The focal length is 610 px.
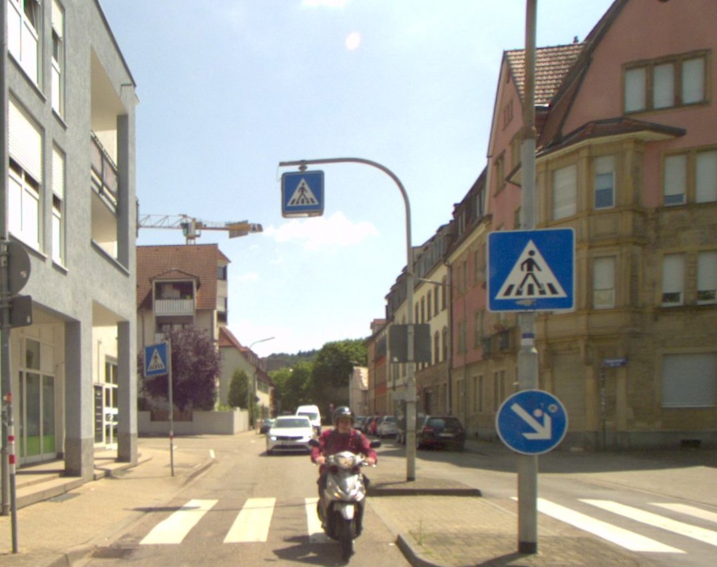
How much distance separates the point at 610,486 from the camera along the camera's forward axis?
11525mm

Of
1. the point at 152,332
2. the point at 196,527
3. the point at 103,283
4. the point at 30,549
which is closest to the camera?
the point at 30,549

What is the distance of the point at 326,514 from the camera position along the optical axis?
664cm

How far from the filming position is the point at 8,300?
5.76 metres

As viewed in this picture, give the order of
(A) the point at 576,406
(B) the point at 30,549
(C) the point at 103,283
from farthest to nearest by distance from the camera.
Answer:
(A) the point at 576,406 → (C) the point at 103,283 → (B) the point at 30,549

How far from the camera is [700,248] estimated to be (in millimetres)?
24856

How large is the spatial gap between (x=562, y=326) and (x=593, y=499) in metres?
15.1

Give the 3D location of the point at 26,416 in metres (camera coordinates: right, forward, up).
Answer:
(-7.57, 12.32, -2.82)

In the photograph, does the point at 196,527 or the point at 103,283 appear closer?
the point at 196,527

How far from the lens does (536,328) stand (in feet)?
82.0

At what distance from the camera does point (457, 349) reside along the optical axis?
126 feet

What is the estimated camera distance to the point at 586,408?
2380 cm

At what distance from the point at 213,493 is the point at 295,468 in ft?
13.0

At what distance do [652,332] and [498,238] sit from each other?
19872 millimetres

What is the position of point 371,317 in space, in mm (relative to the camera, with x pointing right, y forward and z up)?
(755, 82221, -4537)

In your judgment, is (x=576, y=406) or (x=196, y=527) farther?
(x=576, y=406)

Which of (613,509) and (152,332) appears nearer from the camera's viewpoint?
(613,509)

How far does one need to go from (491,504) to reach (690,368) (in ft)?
57.9

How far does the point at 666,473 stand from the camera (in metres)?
14.0

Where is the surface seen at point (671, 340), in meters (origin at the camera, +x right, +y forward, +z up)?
(9.94, 24.30, -2.25)

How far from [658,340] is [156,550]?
21.3 m

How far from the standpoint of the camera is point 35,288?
9.30 meters

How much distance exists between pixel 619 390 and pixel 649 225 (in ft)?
18.2
